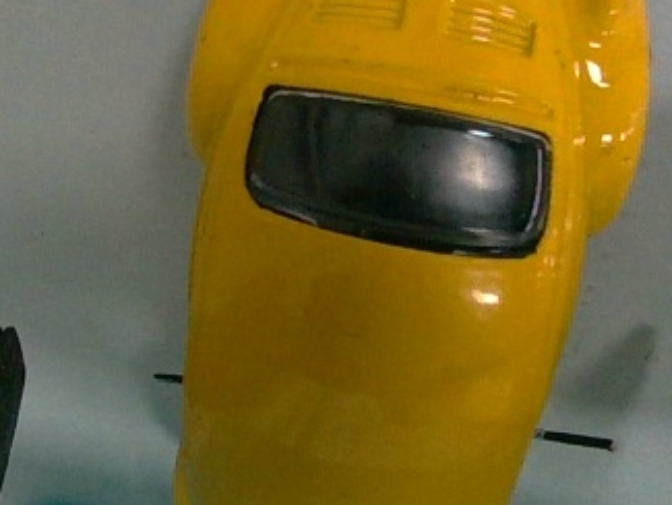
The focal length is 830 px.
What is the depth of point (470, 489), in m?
0.083
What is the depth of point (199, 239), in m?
0.085
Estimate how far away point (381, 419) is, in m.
0.081
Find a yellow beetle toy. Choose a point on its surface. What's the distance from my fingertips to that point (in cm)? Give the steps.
Where the fingertips would meet: pixel (338, 333), depth ≈ 10.2 cm
Yellow beetle toy: pixel (400, 270), depth ≈ 7.5 cm
Forward = object depth - fingertip depth = 7.5 - 10.2 = -2.7 cm
Right of the fingertips ≈ 0.3 cm
Down from the fingertips ≈ -1.1 cm
Straight-line distance = √(forward² + right² + down²) = √((-2.7)² + 0.3² + (-1.1)²) = 2.9 cm
